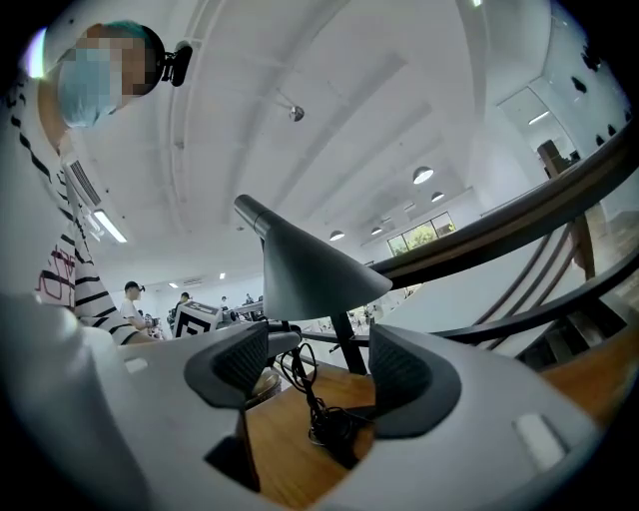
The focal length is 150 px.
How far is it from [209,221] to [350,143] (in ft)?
16.371

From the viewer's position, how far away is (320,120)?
2.693m

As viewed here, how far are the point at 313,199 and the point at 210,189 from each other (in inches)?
131.32

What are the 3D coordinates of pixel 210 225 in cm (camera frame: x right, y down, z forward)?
(-373.3, -92.8, 464.2)

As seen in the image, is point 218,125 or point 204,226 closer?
point 218,125

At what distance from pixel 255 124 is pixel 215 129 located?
0.773 metres

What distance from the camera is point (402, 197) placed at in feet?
19.469

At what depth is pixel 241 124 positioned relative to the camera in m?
2.199

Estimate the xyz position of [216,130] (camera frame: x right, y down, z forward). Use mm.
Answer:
(-1881, -2278, 2063)

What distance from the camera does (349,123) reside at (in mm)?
2879

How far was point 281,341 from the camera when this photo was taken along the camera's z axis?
0.203 m

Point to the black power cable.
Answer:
(314,409)

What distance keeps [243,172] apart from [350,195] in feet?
12.483

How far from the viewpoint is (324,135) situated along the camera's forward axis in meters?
3.092

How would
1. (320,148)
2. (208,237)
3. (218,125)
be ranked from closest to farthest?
(218,125) < (320,148) < (208,237)

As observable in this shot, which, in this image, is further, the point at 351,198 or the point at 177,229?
the point at 351,198

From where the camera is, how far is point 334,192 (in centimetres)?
518.3

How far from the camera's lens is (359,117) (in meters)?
2.740
